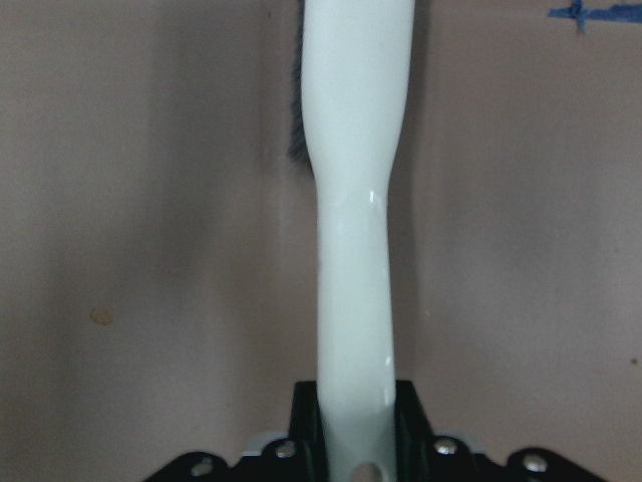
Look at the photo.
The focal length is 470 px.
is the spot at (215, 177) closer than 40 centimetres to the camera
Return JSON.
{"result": true}
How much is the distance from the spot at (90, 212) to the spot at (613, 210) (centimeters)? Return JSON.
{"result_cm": 25.2}
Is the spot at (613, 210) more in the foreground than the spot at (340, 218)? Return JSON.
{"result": false}
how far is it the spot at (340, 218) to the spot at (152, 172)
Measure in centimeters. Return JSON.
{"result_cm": 10.6}
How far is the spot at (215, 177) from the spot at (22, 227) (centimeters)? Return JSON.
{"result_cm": 8.7}
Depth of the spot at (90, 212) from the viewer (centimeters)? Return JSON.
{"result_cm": 20.8}
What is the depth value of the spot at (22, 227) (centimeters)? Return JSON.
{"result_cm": 20.6}
